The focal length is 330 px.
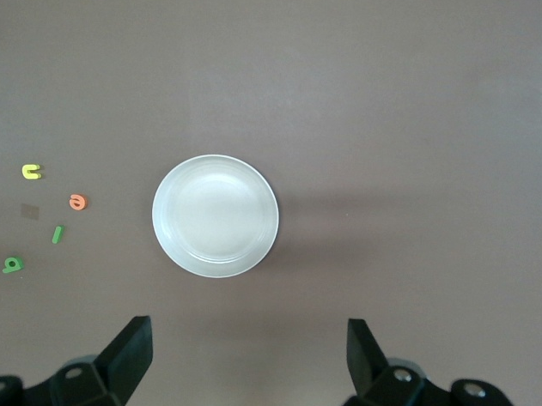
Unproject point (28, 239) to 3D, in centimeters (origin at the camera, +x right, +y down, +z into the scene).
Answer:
(-41.3, 6.3, 56.5)

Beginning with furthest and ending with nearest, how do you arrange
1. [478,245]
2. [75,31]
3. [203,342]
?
1. [203,342]
2. [478,245]
3. [75,31]

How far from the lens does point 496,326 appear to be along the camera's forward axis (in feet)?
1.836

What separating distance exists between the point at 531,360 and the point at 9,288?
3.017ft

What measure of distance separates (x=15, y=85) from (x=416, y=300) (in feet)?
2.416

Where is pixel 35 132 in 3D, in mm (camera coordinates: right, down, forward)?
(-378, -113, 533)

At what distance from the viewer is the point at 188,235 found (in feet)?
1.796

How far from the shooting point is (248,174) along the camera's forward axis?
0.522 metres

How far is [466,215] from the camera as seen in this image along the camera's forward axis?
532mm

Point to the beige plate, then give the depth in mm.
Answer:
[214,216], 543 mm

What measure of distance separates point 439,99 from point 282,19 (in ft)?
0.879

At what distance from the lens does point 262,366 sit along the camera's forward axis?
0.589 m

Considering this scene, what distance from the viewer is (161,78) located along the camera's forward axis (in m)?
0.513

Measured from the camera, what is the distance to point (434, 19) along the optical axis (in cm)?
48.5

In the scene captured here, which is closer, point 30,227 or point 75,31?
point 75,31

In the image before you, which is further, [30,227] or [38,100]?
[30,227]

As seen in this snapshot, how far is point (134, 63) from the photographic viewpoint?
51.0cm

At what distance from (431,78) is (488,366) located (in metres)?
0.500
